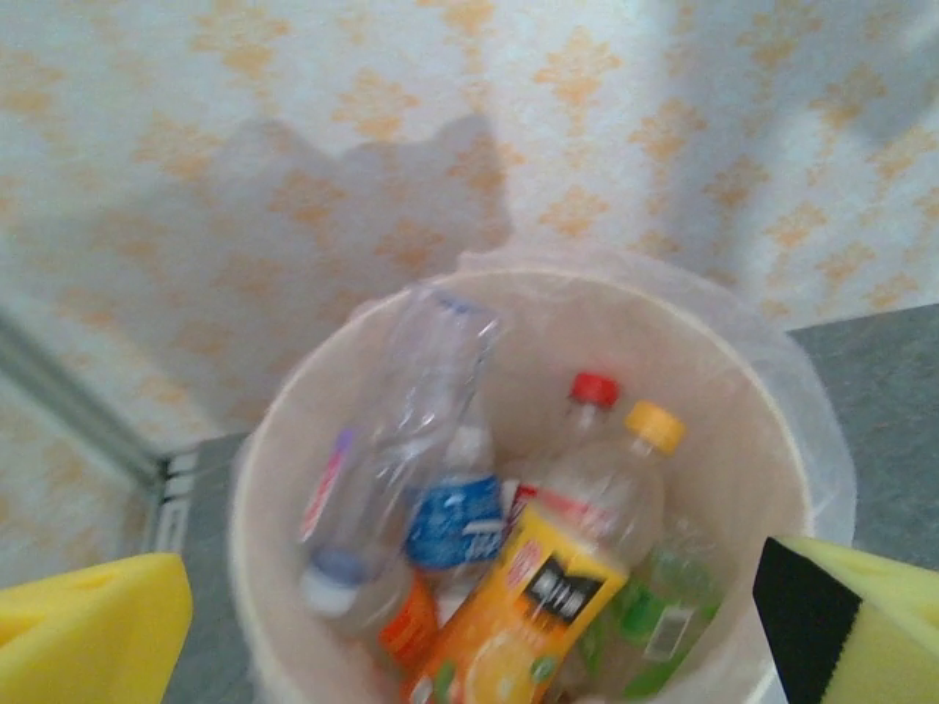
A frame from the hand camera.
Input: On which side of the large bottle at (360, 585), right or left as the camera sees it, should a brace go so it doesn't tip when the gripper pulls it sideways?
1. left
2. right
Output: 2.
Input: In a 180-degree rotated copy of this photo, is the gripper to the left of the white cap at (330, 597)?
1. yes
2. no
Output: 1.
